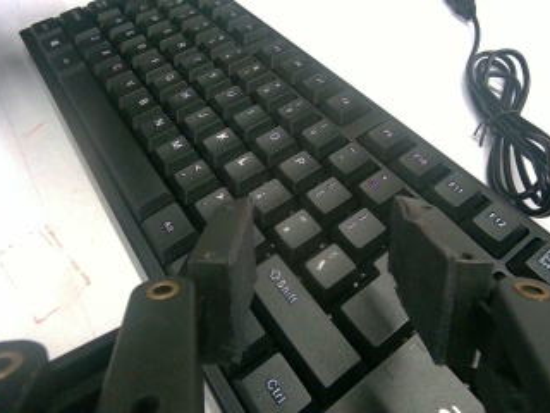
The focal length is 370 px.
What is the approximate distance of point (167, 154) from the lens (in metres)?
0.167

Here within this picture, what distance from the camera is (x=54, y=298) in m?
0.152

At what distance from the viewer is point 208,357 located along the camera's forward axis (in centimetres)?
7.8

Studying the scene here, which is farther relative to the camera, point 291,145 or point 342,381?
point 291,145

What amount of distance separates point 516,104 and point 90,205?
22.0 centimetres

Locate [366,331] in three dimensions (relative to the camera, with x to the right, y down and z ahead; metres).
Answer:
(0.029, 0.039, 0.116)

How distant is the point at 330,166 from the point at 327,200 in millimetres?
19

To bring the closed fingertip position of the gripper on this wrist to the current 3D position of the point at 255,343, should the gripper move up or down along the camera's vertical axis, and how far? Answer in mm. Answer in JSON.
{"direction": "down", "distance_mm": 37}

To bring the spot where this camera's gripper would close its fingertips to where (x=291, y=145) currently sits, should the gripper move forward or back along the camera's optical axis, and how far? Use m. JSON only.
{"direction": "forward", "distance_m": 0.052}

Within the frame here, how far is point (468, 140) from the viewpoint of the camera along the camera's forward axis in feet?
0.620

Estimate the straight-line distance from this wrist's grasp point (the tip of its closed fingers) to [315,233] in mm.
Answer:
25

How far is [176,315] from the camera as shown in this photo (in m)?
0.065

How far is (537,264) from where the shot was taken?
12.2cm

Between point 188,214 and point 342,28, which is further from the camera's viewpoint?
point 342,28

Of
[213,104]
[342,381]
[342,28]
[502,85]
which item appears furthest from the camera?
[342,28]

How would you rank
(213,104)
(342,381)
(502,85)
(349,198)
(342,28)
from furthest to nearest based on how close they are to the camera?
(342,28) → (502,85) → (213,104) → (349,198) → (342,381)

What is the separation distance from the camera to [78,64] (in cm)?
21.5

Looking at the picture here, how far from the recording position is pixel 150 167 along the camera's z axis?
0.540ft

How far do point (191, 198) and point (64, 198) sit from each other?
0.239 ft

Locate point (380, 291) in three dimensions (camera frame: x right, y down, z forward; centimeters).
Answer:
(3.5, 2.8, 12.2)

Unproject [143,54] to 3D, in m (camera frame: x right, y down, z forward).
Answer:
(-0.074, -0.086, 0.213)

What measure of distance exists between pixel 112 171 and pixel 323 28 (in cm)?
17.3

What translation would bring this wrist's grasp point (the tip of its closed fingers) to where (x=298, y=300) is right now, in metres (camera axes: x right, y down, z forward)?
(-0.006, 0.025, 0.012)

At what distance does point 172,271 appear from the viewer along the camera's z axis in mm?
136

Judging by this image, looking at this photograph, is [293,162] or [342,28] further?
[342,28]

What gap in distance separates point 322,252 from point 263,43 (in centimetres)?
14.0

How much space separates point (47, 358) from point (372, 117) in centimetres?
15.5
